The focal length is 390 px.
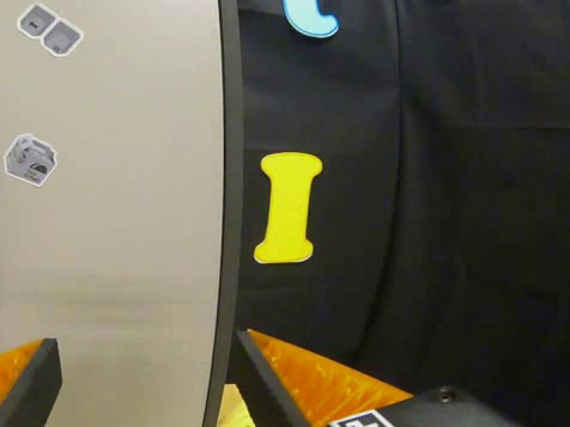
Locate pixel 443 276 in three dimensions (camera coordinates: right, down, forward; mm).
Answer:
(461, 204, 1012)

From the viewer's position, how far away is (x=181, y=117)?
12.10 inches

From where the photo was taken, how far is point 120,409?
13.90 inches

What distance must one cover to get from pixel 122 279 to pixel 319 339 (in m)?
1.021

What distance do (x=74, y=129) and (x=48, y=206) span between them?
3.16 inches

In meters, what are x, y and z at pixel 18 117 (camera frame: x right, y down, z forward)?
(-0.220, -0.091, 0.255)

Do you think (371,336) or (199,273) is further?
(371,336)

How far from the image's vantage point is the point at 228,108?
1.048ft

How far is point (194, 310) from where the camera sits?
35.0 centimetres

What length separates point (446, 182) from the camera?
100.9 cm

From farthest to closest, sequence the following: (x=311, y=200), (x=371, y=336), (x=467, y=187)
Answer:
(x=371, y=336) → (x=311, y=200) → (x=467, y=187)

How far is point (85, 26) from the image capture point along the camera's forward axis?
26.1 centimetres

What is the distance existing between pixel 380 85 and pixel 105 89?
98.4 cm

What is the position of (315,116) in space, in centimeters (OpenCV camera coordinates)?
(9.6, -29.6, 104.3)

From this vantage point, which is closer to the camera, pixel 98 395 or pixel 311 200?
pixel 98 395

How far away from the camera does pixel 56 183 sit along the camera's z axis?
280 mm

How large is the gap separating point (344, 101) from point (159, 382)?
948 mm

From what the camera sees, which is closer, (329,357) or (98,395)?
(98,395)

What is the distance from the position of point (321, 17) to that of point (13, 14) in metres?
0.942

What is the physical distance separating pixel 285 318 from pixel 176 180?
93.7 centimetres

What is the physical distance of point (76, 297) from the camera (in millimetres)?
306

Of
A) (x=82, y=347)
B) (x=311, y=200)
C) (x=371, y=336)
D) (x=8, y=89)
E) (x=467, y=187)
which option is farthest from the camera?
(x=371, y=336)

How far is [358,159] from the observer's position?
1.114 m
